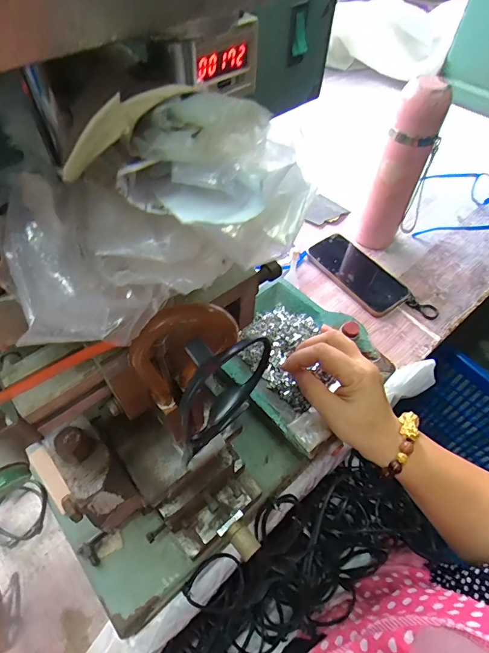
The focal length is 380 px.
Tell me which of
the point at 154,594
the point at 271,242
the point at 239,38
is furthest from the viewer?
the point at 154,594

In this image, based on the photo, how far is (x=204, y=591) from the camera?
365 millimetres

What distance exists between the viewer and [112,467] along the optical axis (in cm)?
24.1

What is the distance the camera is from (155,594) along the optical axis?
0.325 m

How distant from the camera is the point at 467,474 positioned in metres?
0.349

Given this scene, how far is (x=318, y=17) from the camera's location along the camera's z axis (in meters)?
0.231

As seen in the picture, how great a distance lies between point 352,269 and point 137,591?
0.496 metres

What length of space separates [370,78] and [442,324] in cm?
75.6

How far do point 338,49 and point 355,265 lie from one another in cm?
78.5

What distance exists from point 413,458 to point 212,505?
0.181 m

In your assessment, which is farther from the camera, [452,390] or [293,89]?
[452,390]

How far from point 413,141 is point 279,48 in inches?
13.35

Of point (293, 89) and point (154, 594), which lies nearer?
point (293, 89)

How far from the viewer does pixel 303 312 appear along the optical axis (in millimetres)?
475

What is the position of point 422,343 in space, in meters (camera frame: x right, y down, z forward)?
(0.250, 0.023, 0.533)

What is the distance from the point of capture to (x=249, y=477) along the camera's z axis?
36.5cm

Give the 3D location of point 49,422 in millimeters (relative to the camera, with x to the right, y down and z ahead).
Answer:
(-96, 47, 187)

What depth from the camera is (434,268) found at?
2.040ft

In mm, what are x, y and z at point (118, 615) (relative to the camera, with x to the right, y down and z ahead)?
(-105, 240, 316)

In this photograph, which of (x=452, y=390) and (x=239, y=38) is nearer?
(x=239, y=38)

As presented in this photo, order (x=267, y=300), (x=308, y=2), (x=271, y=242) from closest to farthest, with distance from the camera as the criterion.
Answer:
1. (x=271, y=242)
2. (x=308, y=2)
3. (x=267, y=300)

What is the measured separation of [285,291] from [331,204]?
29.1cm

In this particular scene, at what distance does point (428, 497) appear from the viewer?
34.5 cm
